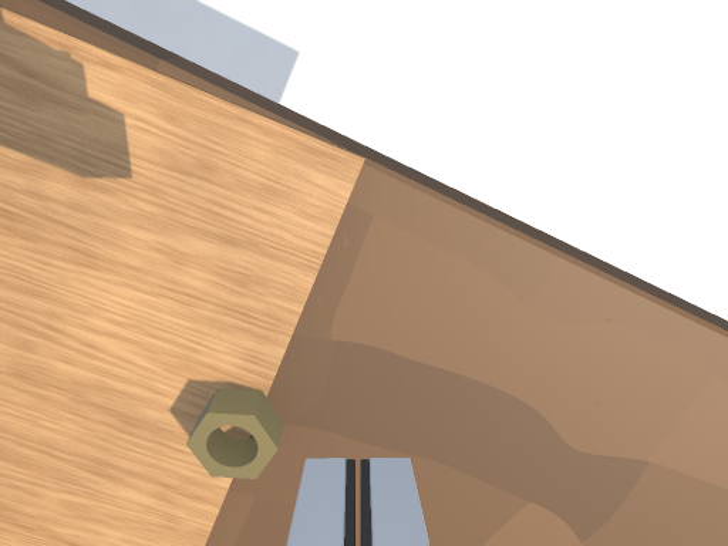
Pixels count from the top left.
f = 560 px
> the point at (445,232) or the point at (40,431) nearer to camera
point at (445,232)
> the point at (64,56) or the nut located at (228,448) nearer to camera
point at (64,56)
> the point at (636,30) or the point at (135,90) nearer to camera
point at (135,90)
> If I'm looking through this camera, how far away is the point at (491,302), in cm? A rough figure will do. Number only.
22
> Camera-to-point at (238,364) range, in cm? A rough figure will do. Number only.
23
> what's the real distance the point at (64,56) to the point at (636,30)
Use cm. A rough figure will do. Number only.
81
